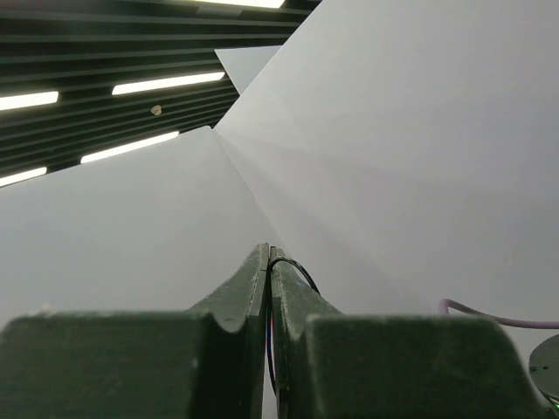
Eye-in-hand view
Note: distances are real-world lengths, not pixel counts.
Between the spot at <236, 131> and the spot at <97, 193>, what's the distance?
About 372 mm
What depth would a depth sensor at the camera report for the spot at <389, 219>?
About 738 mm
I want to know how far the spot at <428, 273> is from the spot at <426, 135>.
About 299 mm
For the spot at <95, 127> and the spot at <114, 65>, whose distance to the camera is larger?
The spot at <95, 127>
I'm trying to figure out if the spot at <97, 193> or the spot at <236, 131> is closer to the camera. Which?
The spot at <97, 193>
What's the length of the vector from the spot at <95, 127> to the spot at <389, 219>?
About 2667 mm
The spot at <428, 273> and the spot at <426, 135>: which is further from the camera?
The spot at <428, 273>
